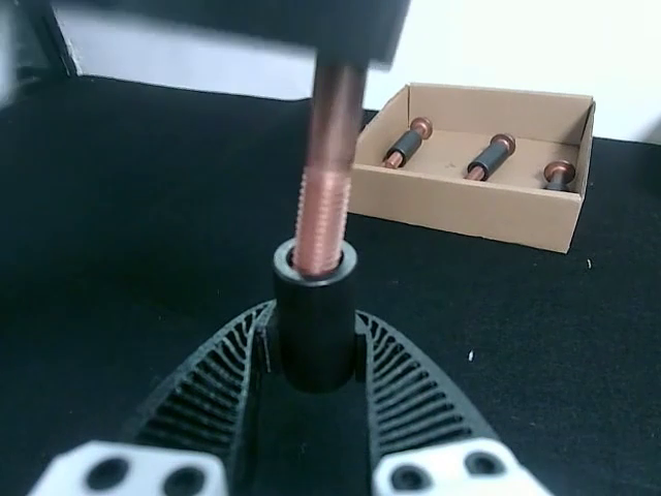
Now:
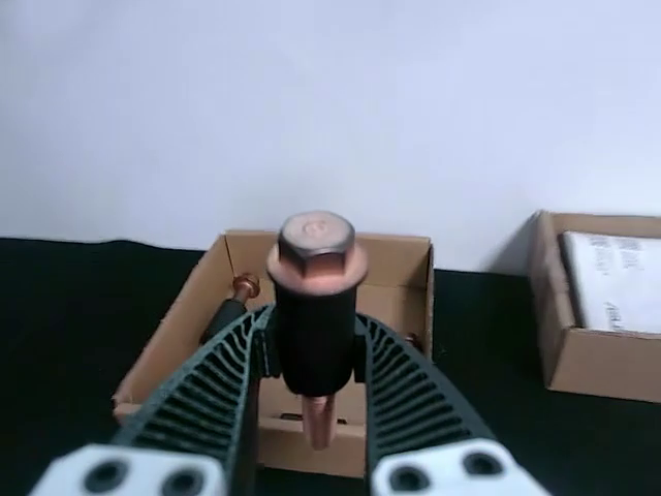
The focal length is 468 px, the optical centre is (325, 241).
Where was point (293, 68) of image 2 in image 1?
out of view
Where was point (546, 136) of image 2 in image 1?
out of view
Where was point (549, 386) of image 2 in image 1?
out of view
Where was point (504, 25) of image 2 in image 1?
out of view
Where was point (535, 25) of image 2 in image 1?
out of view
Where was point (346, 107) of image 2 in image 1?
out of view
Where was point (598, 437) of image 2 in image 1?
out of view
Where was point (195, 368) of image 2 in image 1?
on the gripper
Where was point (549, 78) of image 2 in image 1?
out of view
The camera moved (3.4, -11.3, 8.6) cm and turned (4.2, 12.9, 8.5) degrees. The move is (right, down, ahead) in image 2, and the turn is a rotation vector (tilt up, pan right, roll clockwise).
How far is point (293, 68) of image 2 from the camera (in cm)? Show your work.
Match in image 1: out of view, so can't triangulate
Estimated depth ~ 33.1 cm
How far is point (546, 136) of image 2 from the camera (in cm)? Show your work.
Match in image 1: out of view, so can't triangulate
Estimated depth ~ 31.7 cm
